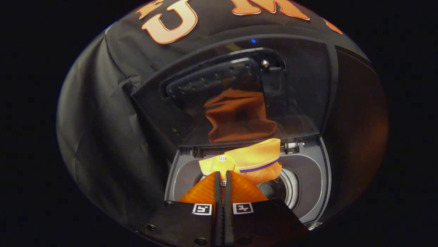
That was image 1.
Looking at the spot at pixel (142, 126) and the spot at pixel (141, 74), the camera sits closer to the spot at pixel (141, 74).
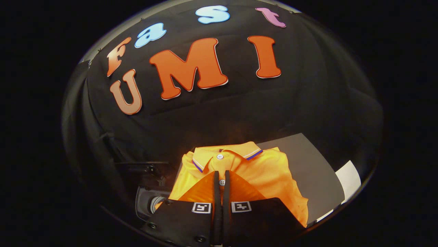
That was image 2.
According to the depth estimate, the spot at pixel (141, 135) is 680 millimeters from the camera.
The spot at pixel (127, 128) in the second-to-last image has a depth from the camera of 517 millimeters.
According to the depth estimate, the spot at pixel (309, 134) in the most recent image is 724 millimeters from the camera.
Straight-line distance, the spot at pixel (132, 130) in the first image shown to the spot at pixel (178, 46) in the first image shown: 605 millimeters.
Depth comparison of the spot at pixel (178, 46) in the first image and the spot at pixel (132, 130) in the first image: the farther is the spot at pixel (132, 130) in the first image.
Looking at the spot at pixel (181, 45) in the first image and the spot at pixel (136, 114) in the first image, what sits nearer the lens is the spot at pixel (181, 45) in the first image.
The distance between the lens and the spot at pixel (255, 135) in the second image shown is 704 millimeters.
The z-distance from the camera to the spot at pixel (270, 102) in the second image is 584 millimeters.
